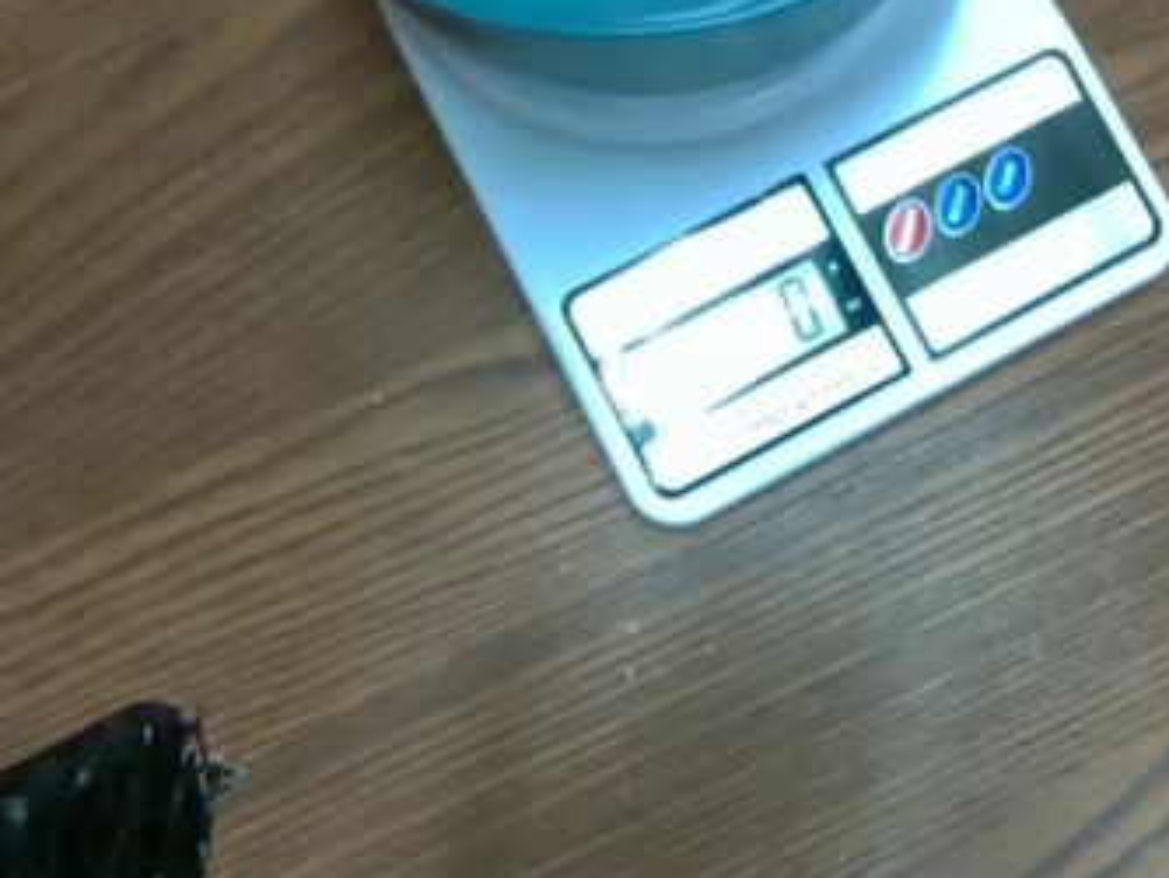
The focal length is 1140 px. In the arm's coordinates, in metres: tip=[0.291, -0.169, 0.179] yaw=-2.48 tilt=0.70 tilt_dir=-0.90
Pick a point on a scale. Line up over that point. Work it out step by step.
Scale: pixel (799, 239)
Spot straight below the gripper: (762, 697)
Gap right in the image ≈ 0.009 m
Gap up in the image ≈ 0.109 m
Image right, in the arm's axes = (cos(yaw), sin(yaw)) = (cos(-2.48), sin(-2.48)) = (-0.789, -0.614)
Image up, in the arm's axes = (-sin(yaw), cos(yaw)) = (0.614, -0.789)
Move = gap right × image right + gap up × image up = 0.009 × (-0.789, -0.614) + 0.109 × (0.614, -0.789) = (0.060, -0.092) m
Target = tip + move = (0.291, -0.169) + (0.060, -0.092) = (0.351, -0.261) m
Length of the move = √(0.060² + (-0.092)²) = 0.110 m
Already lined up (within 0.02 m)? 0.110 ≥ 0.02, so no
